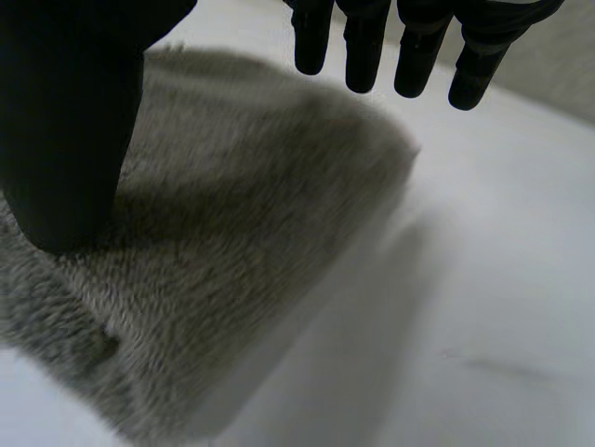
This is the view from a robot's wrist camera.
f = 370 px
### Pixel (447, 327) is how far from the camera? Report lengths in m. Tell me briefly.
Estimated at 0.167 m.

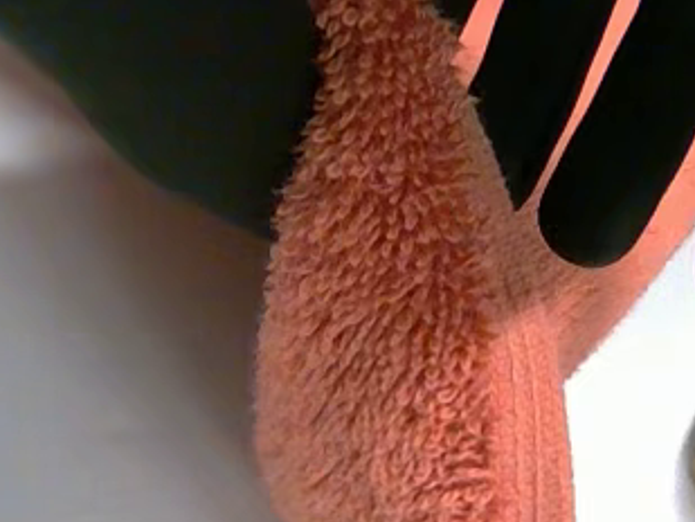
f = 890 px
### Pixel (75, 313) is how far from the camera? Report lengths in m. Tell me briefly.
Estimated at 0.155 m.

